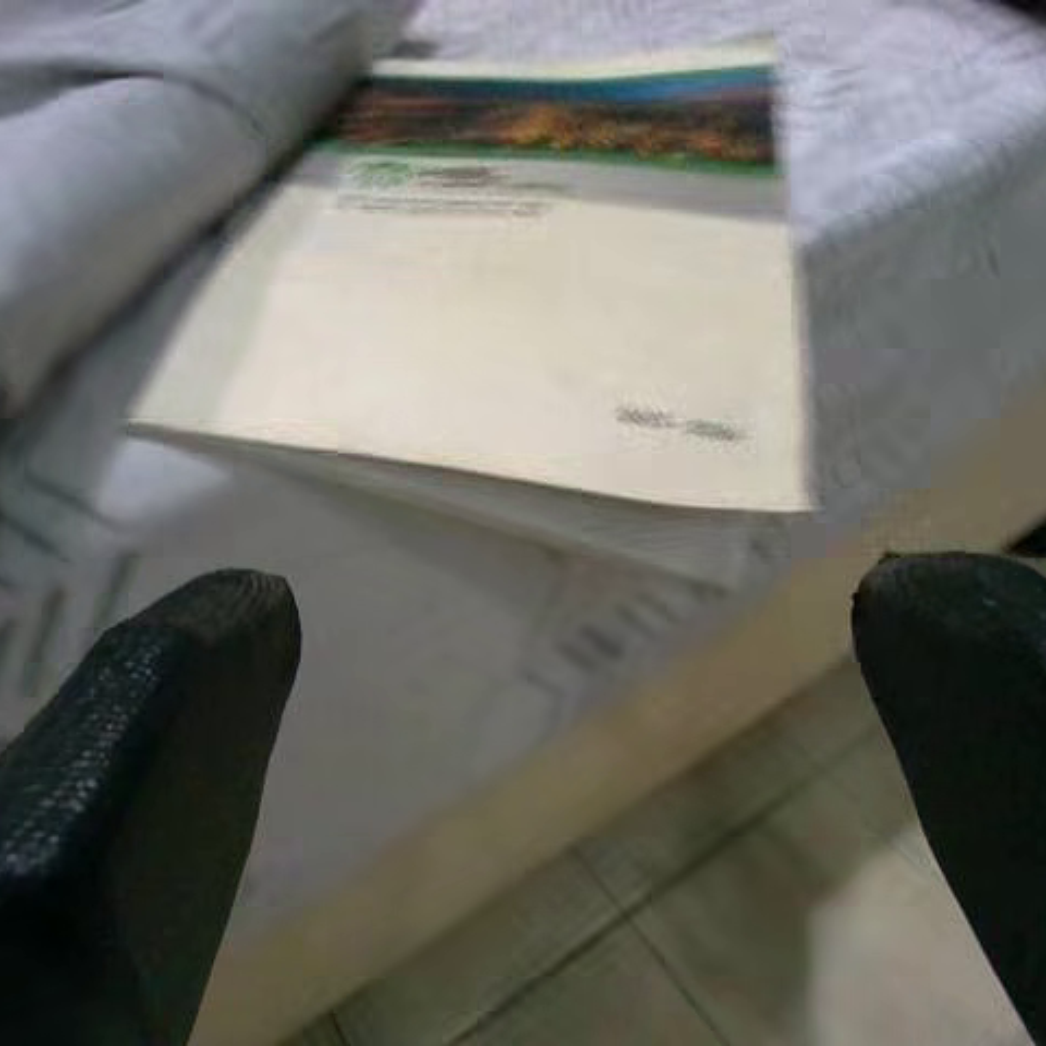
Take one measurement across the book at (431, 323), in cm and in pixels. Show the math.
Physical size ~ 18.5 cm
Edges: (177, 336), (795, 306)
Size in pixels = sqrt((795 - 177)**2 + (336 - 306)**2) = 619 px
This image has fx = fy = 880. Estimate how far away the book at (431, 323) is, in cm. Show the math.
Distance = focal length * physical size / size in pixels = 880 * 18.5 / 619 = 26.3 cm
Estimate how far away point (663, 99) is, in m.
0.37
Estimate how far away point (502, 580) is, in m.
0.27
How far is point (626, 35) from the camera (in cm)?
43.9
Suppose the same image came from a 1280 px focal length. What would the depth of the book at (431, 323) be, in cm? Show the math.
Distance = focal length * physical size / size in pixels = 1280 * 18.5 / 619 = 38.3 cm
